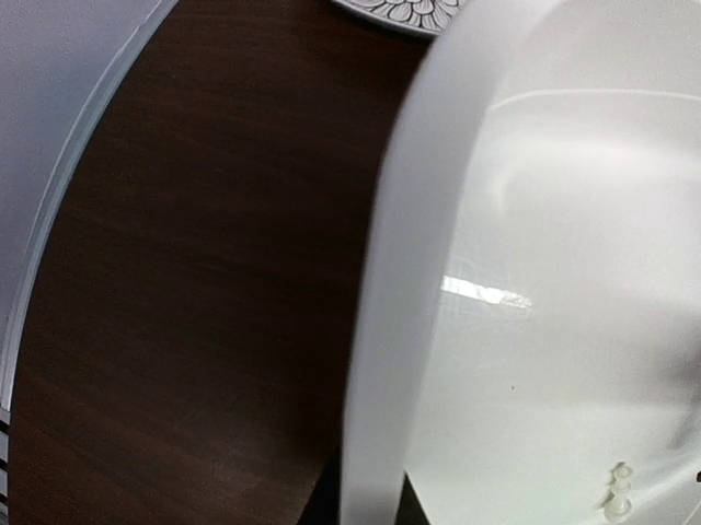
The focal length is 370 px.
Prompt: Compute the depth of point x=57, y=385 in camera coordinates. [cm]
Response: 15.4 cm

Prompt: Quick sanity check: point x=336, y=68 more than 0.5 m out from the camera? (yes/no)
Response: no

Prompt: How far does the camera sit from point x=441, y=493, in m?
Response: 0.154 m

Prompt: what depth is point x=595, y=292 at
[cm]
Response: 16.0 cm

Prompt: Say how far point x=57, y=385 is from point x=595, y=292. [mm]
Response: 296 mm

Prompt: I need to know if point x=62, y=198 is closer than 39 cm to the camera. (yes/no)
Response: yes

